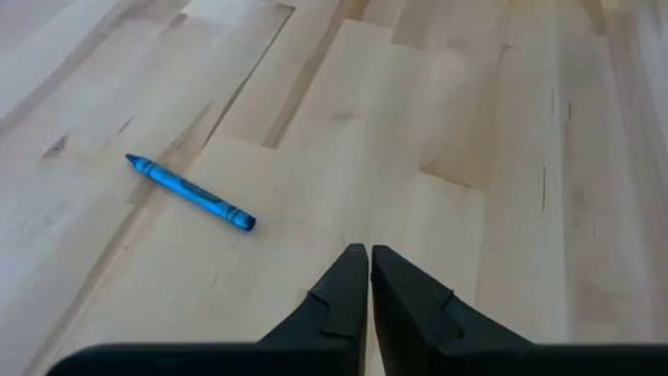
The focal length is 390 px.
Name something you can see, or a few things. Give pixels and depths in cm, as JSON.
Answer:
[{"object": "blue crayon", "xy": [192, 192], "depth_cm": 21.9}]

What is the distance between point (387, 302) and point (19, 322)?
189 millimetres

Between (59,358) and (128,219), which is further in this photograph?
(128,219)

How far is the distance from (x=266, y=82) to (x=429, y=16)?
16.3 centimetres

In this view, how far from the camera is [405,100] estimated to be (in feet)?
0.913

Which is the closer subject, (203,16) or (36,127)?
(36,127)

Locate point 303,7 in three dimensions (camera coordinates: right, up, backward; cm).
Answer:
(-2.6, 15.5, -33.8)

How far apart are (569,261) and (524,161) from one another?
0.070 metres

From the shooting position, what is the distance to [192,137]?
0.818 feet

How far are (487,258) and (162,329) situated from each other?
0.554 feet

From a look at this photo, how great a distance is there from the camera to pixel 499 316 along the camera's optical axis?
19.4 centimetres

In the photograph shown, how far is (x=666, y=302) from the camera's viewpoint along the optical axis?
20.2 cm

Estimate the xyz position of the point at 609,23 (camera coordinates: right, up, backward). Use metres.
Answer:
(0.249, 0.149, -0.352)

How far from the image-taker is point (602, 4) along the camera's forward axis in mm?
371

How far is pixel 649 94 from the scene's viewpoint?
298 mm

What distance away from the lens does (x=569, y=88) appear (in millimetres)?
297

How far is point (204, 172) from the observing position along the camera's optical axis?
0.234 meters

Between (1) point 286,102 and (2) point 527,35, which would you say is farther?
(2) point 527,35
